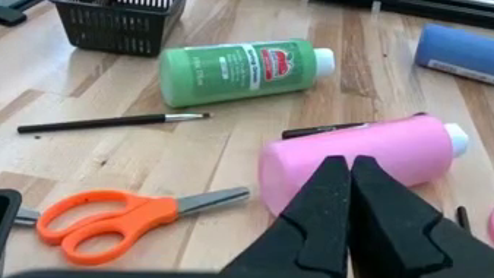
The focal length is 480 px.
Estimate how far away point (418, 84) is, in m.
0.52
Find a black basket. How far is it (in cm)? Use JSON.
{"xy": [136, 15], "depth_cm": 44.2}
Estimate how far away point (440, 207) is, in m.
0.34
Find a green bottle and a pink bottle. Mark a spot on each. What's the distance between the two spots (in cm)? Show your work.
Green bottle: at (224, 72), depth ≈ 39.6 cm
Pink bottle: at (412, 144), depth ≈ 33.3 cm
Gap in the image plane ≈ 15.2 cm
Depth gap = 39.6 - 33.3 = 6.3 cm
Straight-line distance = √(gap in the image plane² + depth gap²) = √(15.2² + 6.3²) = 16.5 cm
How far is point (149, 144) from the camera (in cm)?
35.6
